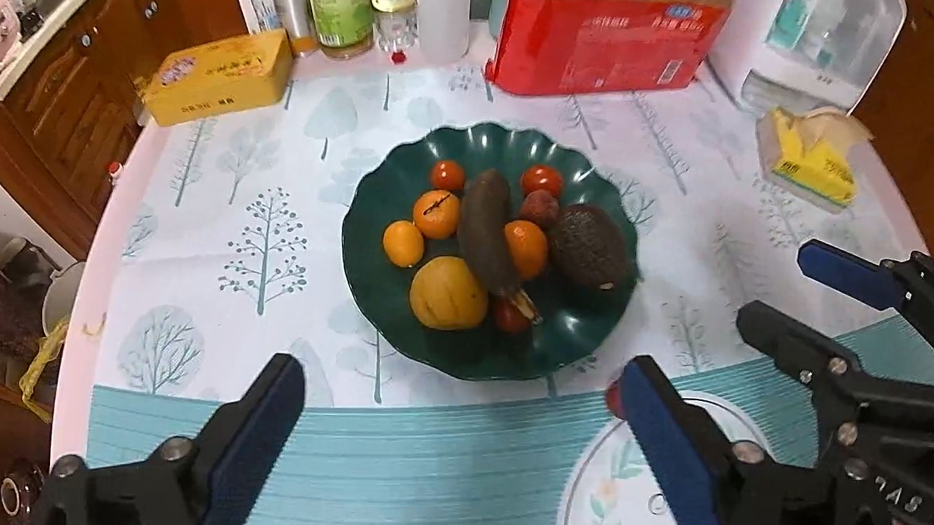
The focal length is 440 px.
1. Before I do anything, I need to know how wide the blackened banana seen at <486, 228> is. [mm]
33 mm
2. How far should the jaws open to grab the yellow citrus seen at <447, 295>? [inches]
2.1 in
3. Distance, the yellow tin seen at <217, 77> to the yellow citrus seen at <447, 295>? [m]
0.372 m
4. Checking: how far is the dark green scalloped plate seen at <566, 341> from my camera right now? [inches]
12.0 in
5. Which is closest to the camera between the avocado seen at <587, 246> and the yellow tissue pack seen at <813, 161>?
the avocado
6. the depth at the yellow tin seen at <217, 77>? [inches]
16.3 in
